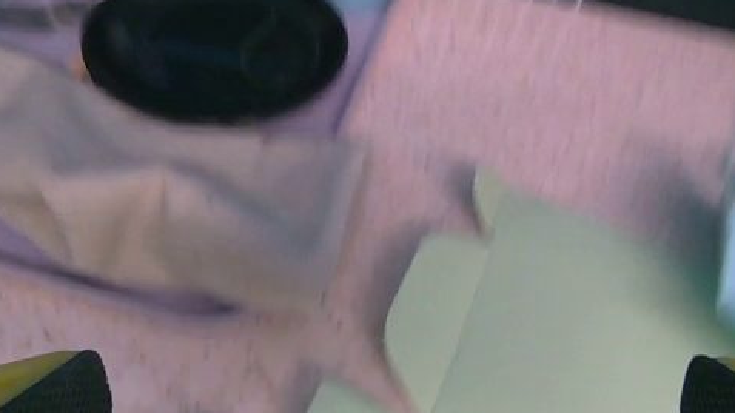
**Question:** Suppose the image is mirrored so that its top and bottom trade places. Is the drab beige cloth at (94,181) then on the right or left side?
**Answer:** Left.

**Question:** With x growing to the right, is centre_x minus the drab beige cloth at (94,181)'s x less than zero?
**Answer:** No.

